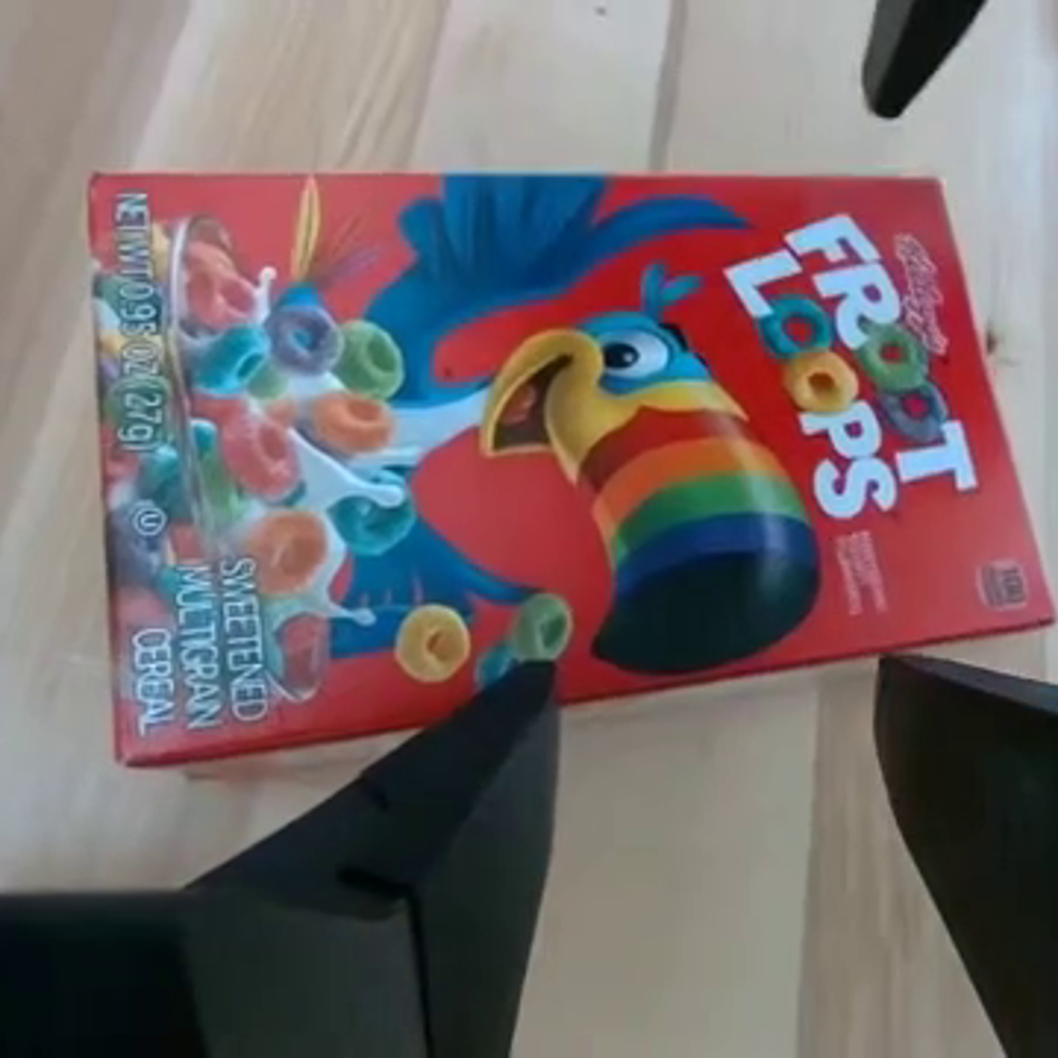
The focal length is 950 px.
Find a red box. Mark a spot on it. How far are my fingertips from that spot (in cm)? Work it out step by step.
Where the fingertips would meet: pixel (715, 703), depth ≈ 11.0 cm
Red box: pixel (536, 415), depth ≈ 12.4 cm
Ahead = object depth - fingertip depth = 12.4 - 11.0 = 1.4 cm
Right of the fingertips ≈ -2.2 cm
Down from the fingertips ≈ -3.5 cm
Total distance = √(ahead² + right² + down²) = √(1.4² + (-2.2)² + (-3.5)²) = 4.4 cm
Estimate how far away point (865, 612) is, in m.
0.128
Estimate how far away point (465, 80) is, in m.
0.183
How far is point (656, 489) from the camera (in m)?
0.125
